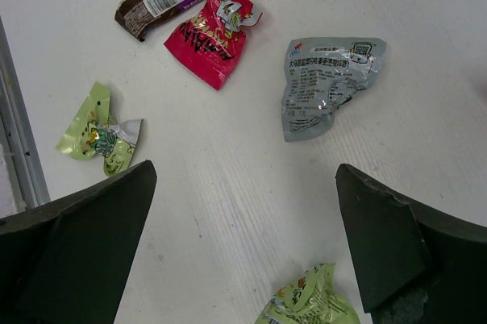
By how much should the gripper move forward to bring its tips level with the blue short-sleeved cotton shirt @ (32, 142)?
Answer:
Can't see any blue short-sleeved cotton shirt
Find a silver-grey packet and give the pixel.
Answer:
(326, 87)
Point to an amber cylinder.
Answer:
No amber cylinder visible
At which pixel can you see the pink packet, and how far away, in inches?
Answer:
(206, 39), 12.6 inches
